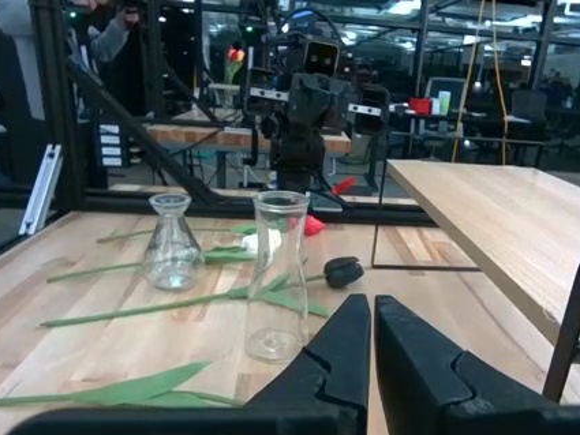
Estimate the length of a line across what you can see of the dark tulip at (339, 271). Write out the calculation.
Real size ≈ 4.4 cm
Edges: (326, 280), (358, 261)
Size in pixels = √((358 - 326)² + (280 - 261)²) = 37 px
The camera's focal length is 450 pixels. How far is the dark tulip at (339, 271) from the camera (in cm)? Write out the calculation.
Distance = focal length × real size / size in pixels = 450 × 4.4 / 37 = 53.5 cm
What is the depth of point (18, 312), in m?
0.428
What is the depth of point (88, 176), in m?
0.726
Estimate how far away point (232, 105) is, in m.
2.055
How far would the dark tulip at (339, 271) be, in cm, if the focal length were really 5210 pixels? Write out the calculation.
Distance = focal length × real size / size in pixels = 5210 × 4.4 / 37 = 619.6 cm
